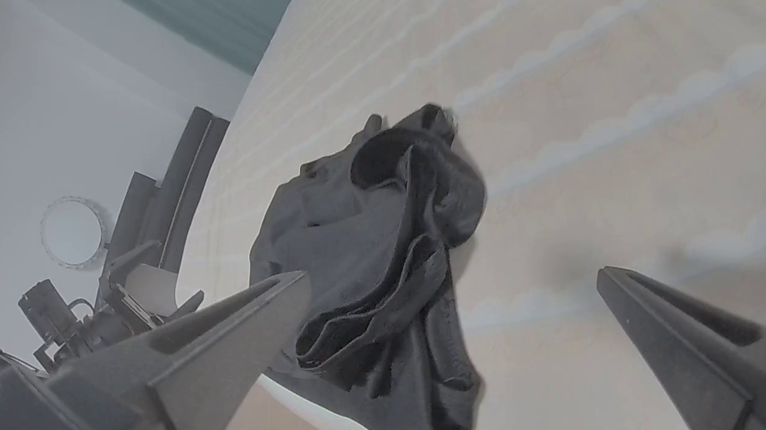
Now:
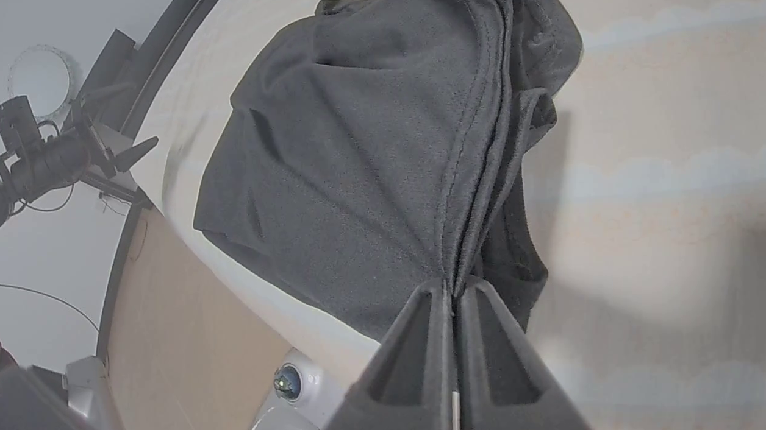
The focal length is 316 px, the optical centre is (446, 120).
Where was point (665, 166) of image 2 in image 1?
[546, 294]
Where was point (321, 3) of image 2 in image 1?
[303, 166]
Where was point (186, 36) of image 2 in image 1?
[202, 165]
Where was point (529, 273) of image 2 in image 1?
[464, 383]
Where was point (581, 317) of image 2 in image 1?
[503, 407]
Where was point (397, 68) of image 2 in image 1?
[361, 234]
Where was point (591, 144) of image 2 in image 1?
[496, 281]
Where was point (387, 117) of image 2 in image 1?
[360, 277]
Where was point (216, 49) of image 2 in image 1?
[232, 193]
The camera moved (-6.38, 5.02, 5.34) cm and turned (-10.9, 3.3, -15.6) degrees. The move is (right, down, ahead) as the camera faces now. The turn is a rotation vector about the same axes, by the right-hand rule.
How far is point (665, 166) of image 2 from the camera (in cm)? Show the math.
In image 1: (546, 294)
Lens distortion: too large to triangulate
Estimated depth ≈ 10.6 cm
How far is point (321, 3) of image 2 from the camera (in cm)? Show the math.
In image 1: (303, 166)
Lens distortion: too large to triangulate
Estimated depth ≈ 26.6 cm
